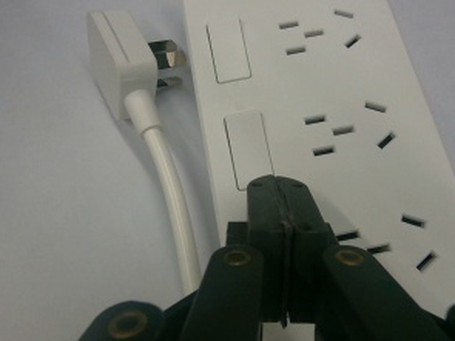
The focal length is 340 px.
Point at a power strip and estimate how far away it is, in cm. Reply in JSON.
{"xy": [316, 116], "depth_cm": 12.5}
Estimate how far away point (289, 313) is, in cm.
7.9
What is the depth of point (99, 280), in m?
0.136
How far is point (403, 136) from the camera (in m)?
0.120
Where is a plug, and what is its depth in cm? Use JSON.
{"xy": [128, 60], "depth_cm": 12.4}
